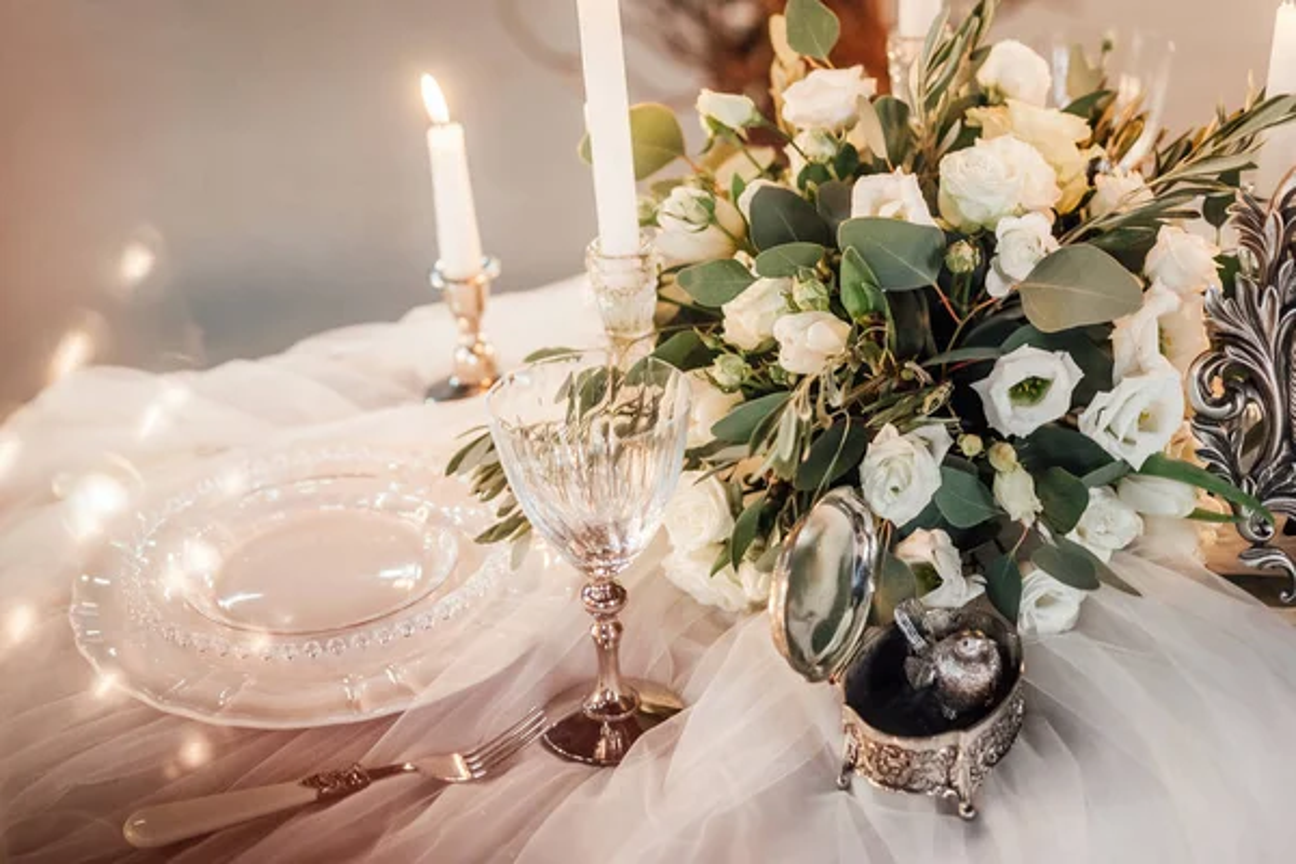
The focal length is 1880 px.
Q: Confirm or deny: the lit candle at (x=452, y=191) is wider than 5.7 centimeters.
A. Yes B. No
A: B
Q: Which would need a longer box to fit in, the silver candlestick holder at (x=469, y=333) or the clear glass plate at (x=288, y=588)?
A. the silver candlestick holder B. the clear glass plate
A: B
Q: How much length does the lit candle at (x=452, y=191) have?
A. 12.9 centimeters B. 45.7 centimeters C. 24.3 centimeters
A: A
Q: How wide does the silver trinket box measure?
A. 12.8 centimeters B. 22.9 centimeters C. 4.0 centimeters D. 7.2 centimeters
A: D
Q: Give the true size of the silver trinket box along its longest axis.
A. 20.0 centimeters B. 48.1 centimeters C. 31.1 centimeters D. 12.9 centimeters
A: D
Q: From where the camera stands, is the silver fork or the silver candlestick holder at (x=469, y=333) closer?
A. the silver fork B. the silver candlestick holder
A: A
